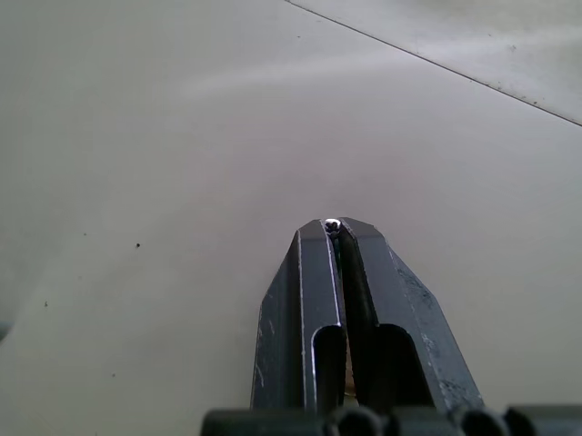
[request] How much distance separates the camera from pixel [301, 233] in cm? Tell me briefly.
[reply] Pixel [301, 233] lies at roughly 8.3 cm from the camera.
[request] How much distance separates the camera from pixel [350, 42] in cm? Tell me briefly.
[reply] Pixel [350, 42] lies at roughly 18.6 cm from the camera.
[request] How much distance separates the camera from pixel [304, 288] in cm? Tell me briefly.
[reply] Pixel [304, 288] lies at roughly 6.7 cm from the camera.
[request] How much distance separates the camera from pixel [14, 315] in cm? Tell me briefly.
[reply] Pixel [14, 315] lies at roughly 11.7 cm from the camera.
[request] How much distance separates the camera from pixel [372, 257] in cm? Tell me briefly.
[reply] Pixel [372, 257] lies at roughly 7.2 cm from the camera.
